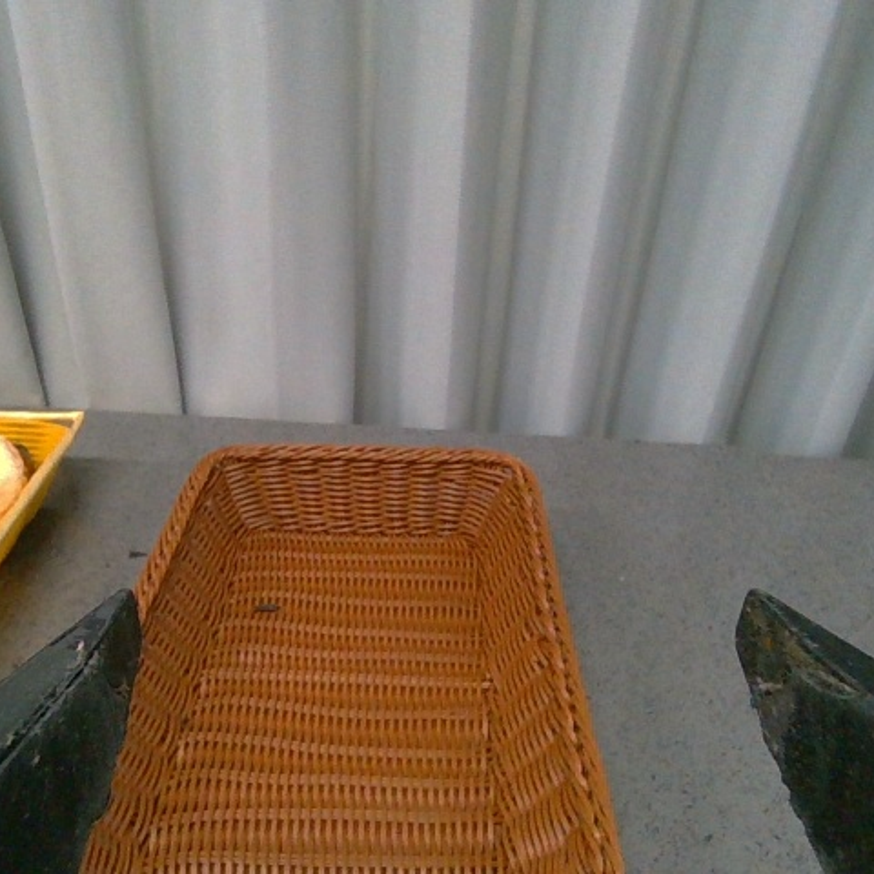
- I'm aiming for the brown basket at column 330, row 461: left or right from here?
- left
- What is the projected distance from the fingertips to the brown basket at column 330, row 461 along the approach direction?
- 37.7 cm
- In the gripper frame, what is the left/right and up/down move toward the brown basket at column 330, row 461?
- 3.5 cm to the left and 20.6 cm down
